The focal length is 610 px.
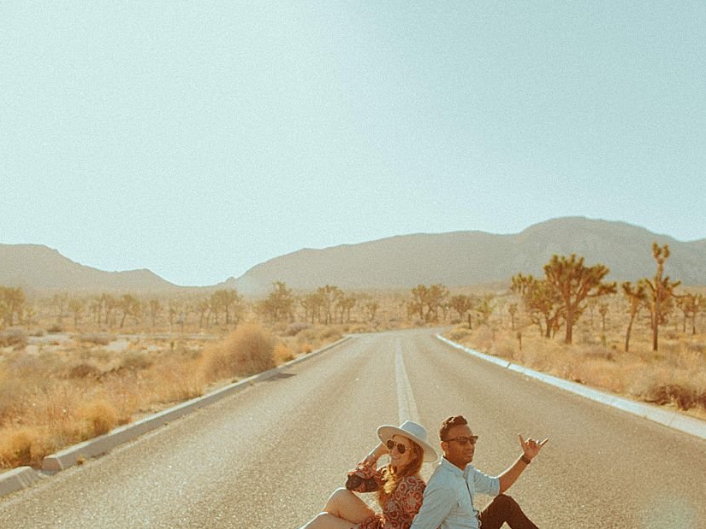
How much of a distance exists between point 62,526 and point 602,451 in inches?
267

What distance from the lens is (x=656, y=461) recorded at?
25.7 ft

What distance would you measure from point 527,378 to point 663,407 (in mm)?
7308

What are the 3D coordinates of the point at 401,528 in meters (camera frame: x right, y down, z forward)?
(0.36, 1.90, 4.33)

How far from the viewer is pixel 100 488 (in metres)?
7.33

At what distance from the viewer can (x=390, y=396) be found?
49.1 ft

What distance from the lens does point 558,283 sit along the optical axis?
39.0 m

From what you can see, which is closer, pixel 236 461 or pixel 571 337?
pixel 236 461

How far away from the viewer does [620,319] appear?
73199mm

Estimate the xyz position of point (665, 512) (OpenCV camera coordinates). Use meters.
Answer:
(3.09, 2.46, 5.72)

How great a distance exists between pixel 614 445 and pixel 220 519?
5.99 metres

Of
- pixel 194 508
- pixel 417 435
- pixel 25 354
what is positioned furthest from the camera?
pixel 25 354

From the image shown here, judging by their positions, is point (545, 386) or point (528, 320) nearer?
point (545, 386)

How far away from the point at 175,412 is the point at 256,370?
9.82 m

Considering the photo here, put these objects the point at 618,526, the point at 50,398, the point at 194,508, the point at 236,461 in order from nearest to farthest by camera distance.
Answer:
the point at 618,526 < the point at 194,508 < the point at 236,461 < the point at 50,398

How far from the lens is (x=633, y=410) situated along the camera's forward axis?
12.2m

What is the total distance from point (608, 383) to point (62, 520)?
1399 centimetres

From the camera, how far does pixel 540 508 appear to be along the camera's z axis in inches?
235

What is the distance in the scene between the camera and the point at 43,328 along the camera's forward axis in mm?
78025

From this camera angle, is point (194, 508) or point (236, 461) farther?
point (236, 461)

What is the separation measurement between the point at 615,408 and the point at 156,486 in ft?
32.0

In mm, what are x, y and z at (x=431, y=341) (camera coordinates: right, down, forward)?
(6102, 5941, 45952)

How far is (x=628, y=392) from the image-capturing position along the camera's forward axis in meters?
14.6
